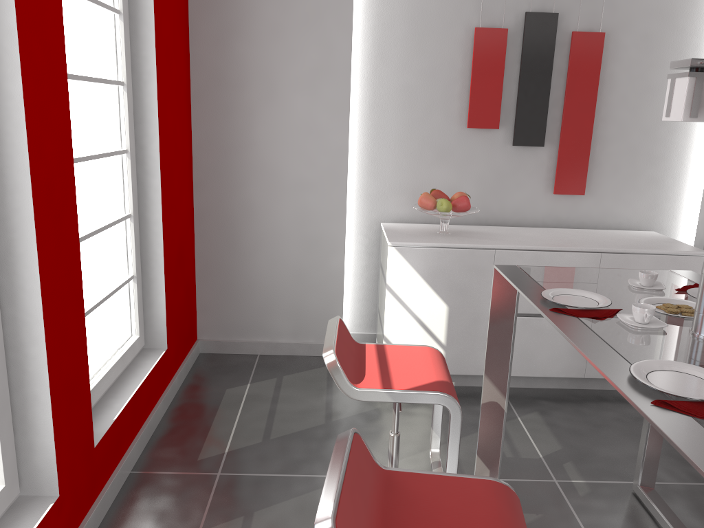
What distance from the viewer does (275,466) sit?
2.76m

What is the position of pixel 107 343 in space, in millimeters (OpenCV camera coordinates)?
(-1102, 358, 2748)

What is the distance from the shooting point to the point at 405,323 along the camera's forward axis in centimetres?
350

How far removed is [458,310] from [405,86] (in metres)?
1.45

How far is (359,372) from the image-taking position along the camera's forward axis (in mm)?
2002

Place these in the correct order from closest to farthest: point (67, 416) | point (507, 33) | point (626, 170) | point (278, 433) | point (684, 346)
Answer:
point (684, 346) → point (67, 416) → point (278, 433) → point (507, 33) → point (626, 170)

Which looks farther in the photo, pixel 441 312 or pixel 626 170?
pixel 626 170

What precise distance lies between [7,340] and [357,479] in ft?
4.09

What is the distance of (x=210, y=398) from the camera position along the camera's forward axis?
3.39m

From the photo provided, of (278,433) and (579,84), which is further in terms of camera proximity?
(579,84)

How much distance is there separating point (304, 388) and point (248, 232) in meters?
1.03

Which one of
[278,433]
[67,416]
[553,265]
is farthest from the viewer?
[553,265]

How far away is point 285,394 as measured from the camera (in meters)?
3.46

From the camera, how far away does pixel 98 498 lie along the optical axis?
92.6 inches

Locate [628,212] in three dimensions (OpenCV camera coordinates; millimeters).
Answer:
(1841, -342, 4067)

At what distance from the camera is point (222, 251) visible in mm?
3864

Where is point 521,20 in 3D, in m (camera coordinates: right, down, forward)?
(1.05, -1.50, 3.76)

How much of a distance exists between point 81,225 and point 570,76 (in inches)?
117

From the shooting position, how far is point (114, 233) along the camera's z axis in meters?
2.79

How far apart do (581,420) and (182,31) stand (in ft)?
10.0

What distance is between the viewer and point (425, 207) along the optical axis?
3.62 m

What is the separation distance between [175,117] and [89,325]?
51.8 inches

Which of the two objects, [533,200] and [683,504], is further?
[533,200]
